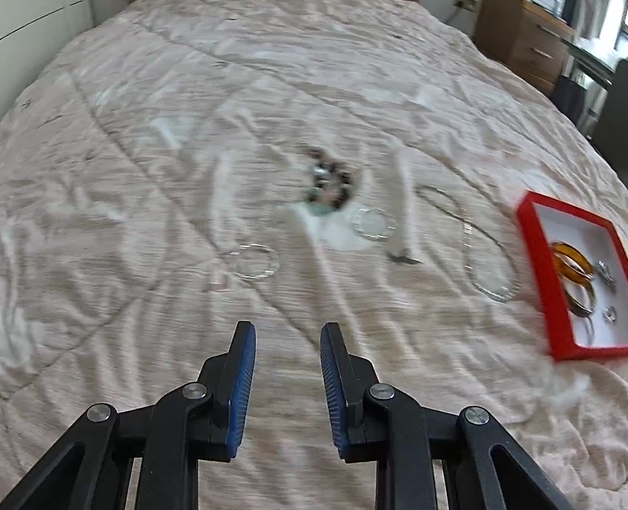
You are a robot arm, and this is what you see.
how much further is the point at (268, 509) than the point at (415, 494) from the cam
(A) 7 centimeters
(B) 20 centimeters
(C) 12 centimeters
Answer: (C) 12 centimeters
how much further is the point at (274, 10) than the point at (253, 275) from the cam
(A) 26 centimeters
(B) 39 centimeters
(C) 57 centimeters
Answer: (C) 57 centimeters
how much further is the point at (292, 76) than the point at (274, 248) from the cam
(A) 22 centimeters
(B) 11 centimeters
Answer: (A) 22 centimeters
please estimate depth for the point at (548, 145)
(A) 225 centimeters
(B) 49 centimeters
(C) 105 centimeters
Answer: (B) 49 centimeters
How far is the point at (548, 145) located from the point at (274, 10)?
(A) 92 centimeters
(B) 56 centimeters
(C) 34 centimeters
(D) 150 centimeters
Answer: (A) 92 centimeters
